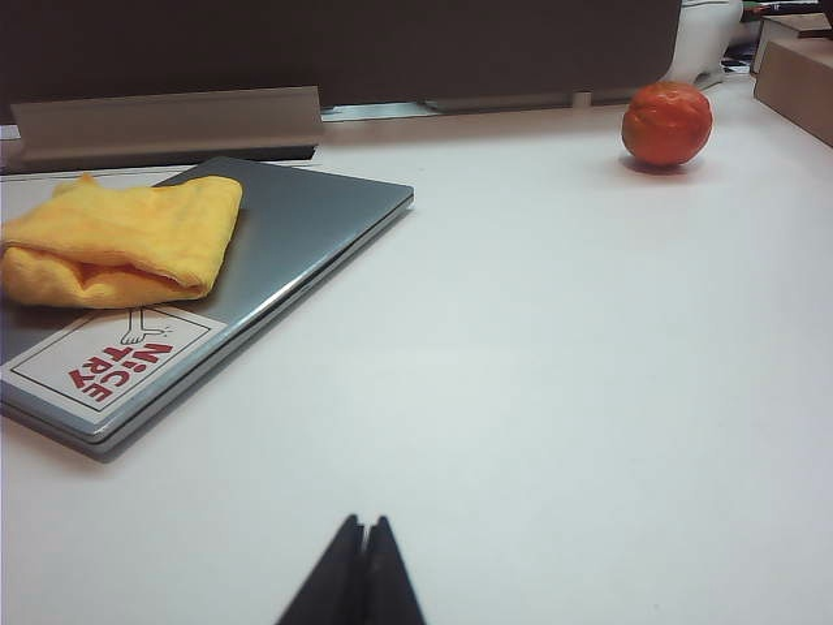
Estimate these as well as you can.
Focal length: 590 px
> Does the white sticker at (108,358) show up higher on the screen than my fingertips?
yes
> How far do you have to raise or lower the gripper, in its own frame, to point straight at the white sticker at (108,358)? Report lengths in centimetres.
down: 11.5
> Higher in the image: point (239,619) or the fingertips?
the fingertips
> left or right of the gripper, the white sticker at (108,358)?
left
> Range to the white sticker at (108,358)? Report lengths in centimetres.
33.3
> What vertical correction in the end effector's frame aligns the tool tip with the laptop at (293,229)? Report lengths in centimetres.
down: 10.5
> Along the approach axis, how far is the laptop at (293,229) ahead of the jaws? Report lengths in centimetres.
36.0
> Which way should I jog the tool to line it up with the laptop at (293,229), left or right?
left
